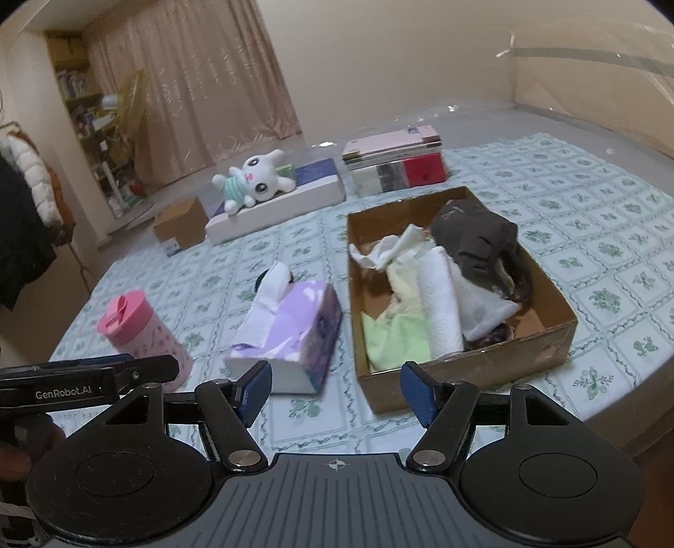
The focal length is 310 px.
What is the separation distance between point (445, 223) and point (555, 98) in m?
1.35

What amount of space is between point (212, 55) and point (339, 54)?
3.738ft

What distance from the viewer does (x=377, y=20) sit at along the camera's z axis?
1099 mm

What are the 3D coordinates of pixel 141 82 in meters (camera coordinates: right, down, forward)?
(-1.174, -1.259, 1.316)

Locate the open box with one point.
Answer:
(547, 342)

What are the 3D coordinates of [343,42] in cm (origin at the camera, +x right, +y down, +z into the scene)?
(3.4, -118.8, 116.2)

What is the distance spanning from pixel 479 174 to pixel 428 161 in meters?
0.13

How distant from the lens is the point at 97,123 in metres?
1.30

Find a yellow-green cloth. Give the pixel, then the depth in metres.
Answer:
(388,332), 0.337 metres

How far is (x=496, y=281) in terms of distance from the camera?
1.066 ft

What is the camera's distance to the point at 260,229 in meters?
0.75

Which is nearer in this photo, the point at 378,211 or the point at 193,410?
the point at 193,410

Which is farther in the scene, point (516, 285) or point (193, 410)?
point (516, 285)

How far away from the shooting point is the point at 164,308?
0.60m

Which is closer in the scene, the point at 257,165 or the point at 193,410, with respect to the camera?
the point at 193,410

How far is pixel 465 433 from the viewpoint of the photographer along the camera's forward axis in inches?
2.61

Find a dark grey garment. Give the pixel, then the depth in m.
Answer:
(476, 235), 0.328 m

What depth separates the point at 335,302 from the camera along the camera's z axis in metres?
0.41

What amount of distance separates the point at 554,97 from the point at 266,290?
5.187 ft

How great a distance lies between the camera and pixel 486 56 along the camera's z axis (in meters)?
1.20
